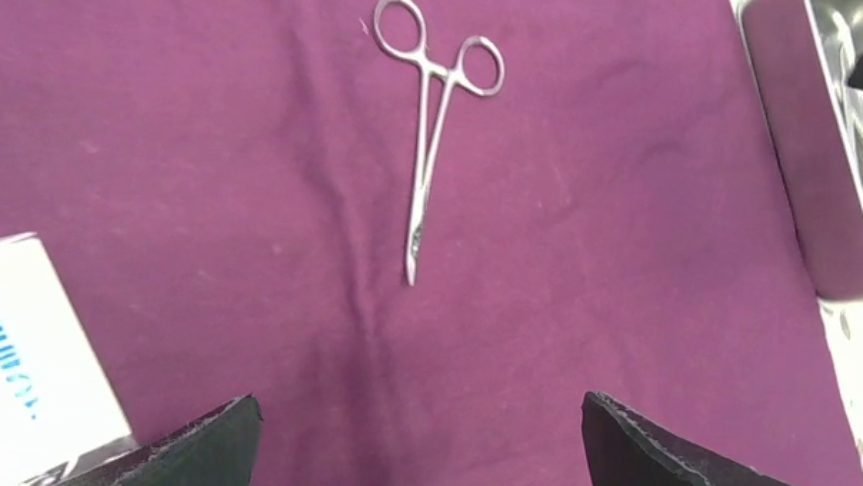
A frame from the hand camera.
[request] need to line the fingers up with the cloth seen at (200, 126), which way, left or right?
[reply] Left.
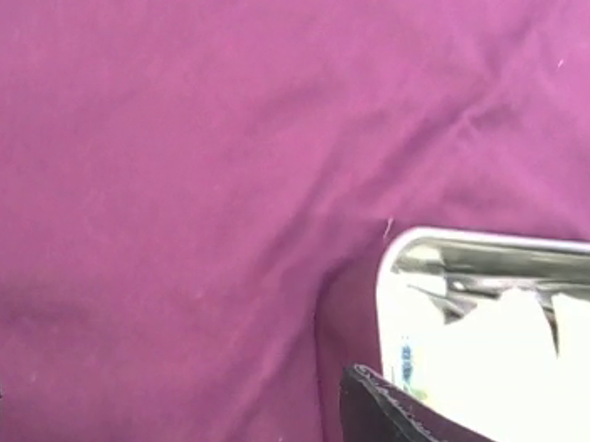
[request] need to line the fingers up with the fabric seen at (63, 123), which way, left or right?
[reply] Left.
